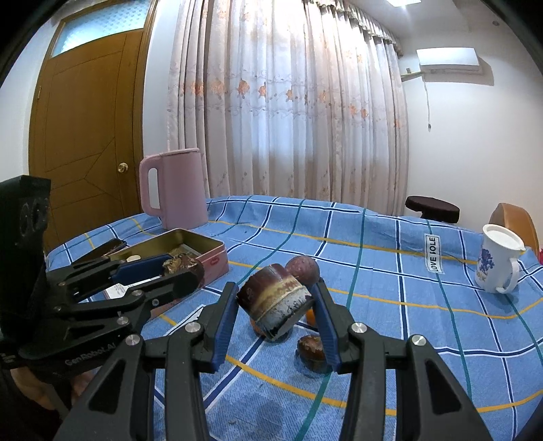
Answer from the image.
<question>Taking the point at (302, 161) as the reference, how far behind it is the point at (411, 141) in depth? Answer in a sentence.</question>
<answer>Measured from the camera, the point at (411, 141) sits behind the point at (302, 161) by 518 millimeters.</answer>
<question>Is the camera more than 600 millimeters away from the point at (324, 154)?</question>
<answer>Yes</answer>
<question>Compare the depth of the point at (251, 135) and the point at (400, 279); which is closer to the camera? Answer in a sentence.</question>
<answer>For the point at (251, 135) versus the point at (400, 279), closer to the camera is the point at (400, 279).</answer>
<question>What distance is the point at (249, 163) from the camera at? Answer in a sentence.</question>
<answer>In this image, the depth of the point at (249, 163) is roughly 1190 millimeters.</answer>
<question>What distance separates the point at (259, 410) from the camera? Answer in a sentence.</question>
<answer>The point at (259, 410) appears at a camera distance of 121 millimeters.</answer>
